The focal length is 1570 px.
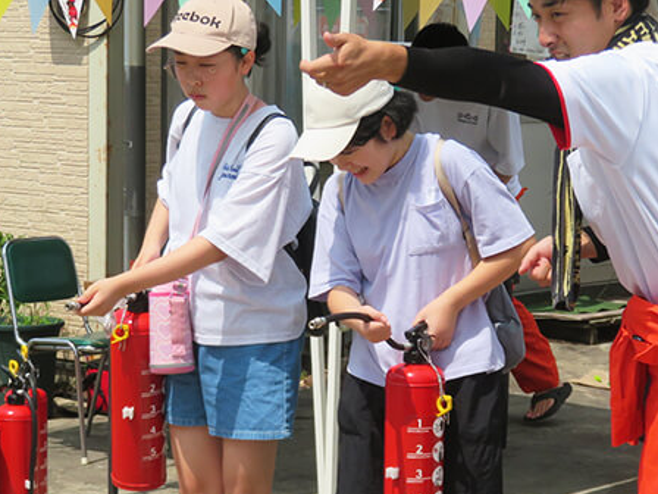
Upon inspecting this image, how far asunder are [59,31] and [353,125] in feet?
19.2

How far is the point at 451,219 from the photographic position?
4.13 metres

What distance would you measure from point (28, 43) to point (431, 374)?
20.8 feet

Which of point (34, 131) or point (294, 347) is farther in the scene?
point (34, 131)

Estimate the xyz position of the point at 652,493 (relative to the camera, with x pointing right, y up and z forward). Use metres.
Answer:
(0.64, -0.48, 3.06)

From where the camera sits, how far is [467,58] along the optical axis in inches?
103

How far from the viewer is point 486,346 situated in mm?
4116

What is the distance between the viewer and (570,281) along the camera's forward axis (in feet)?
12.7

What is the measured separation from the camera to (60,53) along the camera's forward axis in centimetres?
957

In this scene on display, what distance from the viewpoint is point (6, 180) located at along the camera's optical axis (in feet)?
32.3

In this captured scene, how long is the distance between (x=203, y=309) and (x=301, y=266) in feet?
1.25

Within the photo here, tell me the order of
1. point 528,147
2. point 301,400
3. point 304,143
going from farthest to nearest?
point 528,147 → point 301,400 → point 304,143

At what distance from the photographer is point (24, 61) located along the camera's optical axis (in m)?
9.71

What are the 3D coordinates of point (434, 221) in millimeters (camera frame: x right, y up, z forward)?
(276, 68, 4119)

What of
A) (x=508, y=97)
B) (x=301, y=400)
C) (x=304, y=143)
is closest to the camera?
(x=508, y=97)

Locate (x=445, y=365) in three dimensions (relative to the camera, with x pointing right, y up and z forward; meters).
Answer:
(0.30, -0.31, 4.07)

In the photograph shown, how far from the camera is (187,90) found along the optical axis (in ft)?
14.7

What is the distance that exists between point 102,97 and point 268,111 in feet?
16.4

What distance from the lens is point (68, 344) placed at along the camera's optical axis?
7.62m

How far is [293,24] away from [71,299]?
109 inches

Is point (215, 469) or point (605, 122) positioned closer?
point (605, 122)

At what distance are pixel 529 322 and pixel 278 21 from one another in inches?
127

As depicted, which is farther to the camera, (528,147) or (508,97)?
(528,147)
